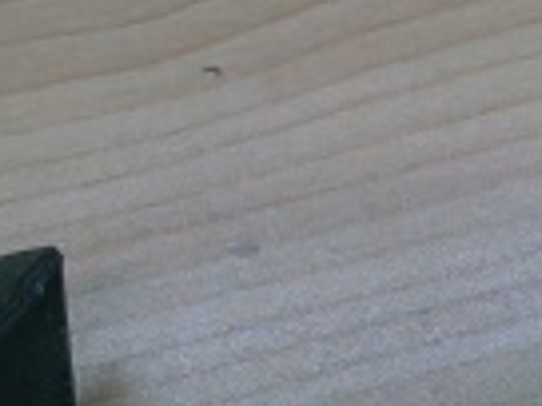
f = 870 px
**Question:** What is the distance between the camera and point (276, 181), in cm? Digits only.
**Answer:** 12.0

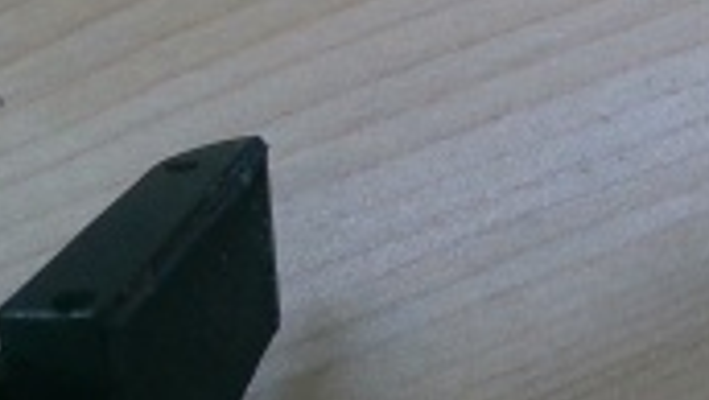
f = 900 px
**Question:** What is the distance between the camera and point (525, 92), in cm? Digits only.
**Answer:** 12.7

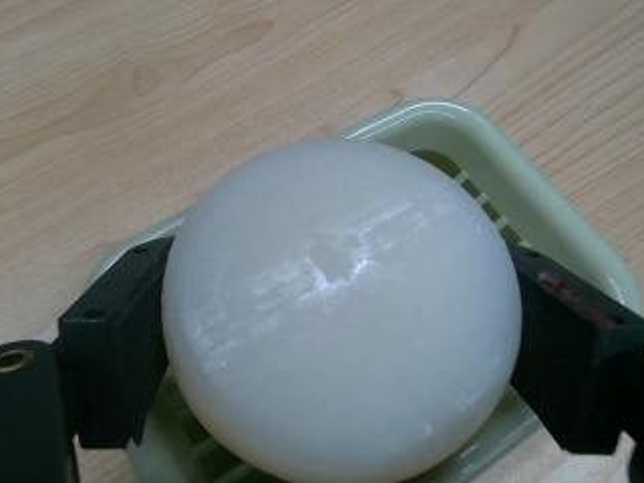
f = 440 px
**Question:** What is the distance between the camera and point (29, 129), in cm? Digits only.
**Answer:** 15.0

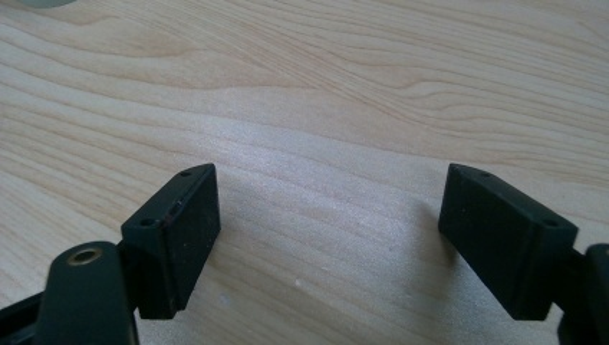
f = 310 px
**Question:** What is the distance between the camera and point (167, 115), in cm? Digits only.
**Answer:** 12.5

